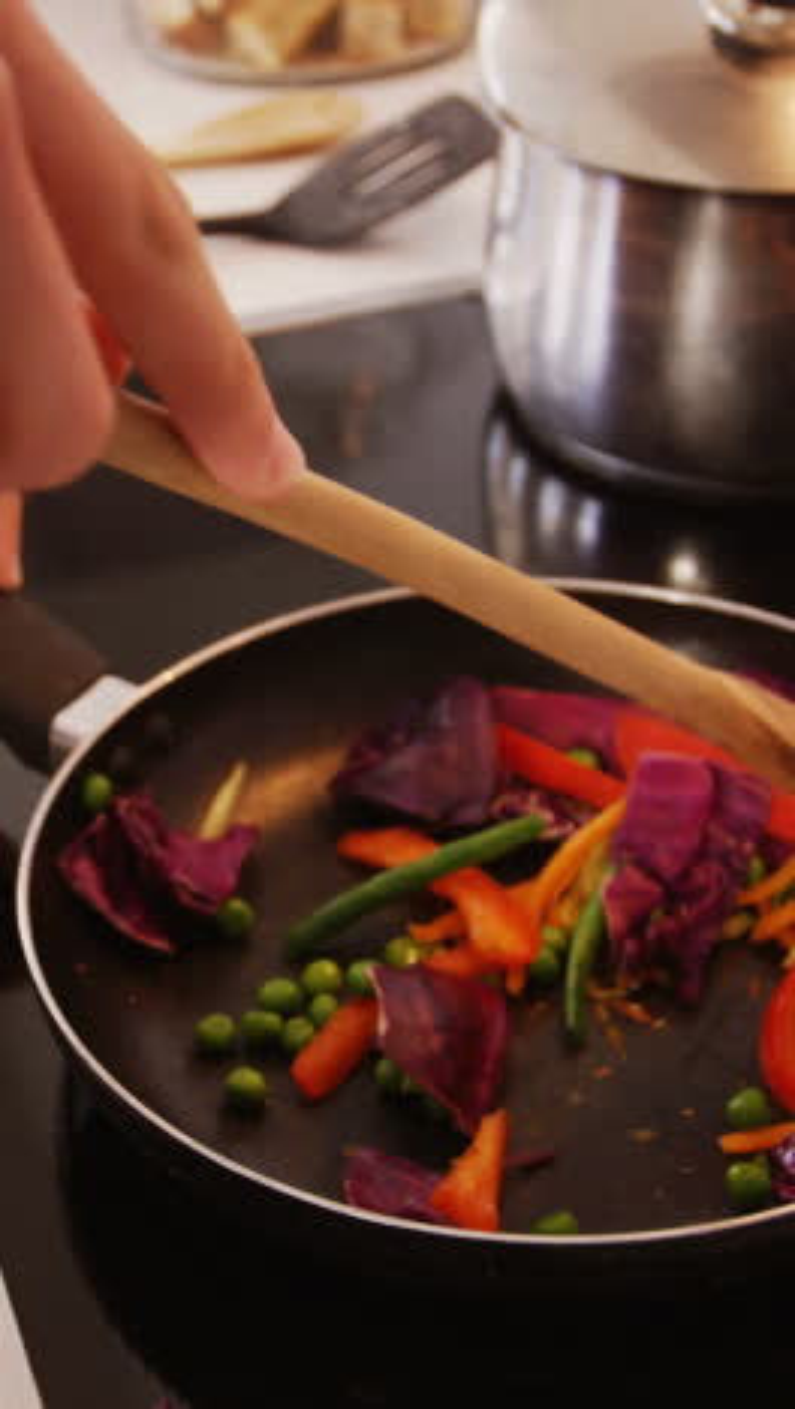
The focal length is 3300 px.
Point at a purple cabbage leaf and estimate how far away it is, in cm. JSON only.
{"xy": [682, 865], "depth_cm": 91.4}
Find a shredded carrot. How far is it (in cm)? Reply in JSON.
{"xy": [567, 865], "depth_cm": 92.5}
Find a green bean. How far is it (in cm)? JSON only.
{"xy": [411, 880], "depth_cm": 91.4}
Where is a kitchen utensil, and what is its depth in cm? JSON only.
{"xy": [374, 179], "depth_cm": 127.6}
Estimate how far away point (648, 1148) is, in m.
0.847
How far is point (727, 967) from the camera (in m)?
0.904
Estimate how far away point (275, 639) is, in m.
0.985
